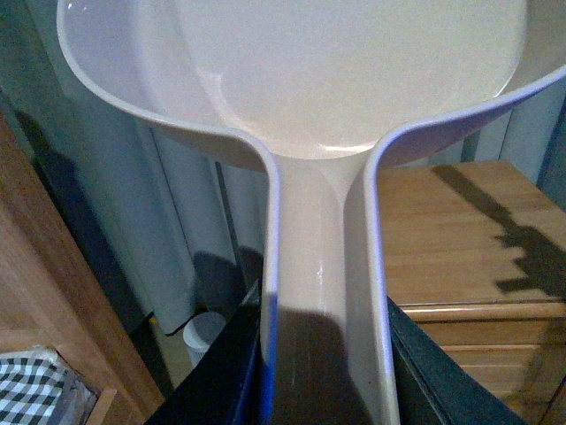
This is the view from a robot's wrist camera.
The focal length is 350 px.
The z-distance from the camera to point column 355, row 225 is 10 cm.
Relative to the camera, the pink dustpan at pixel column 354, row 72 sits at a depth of 17 cm.
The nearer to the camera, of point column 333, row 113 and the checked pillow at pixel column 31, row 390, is point column 333, row 113.
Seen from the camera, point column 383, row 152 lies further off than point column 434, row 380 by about 2 cm.
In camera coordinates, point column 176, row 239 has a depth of 95 cm.
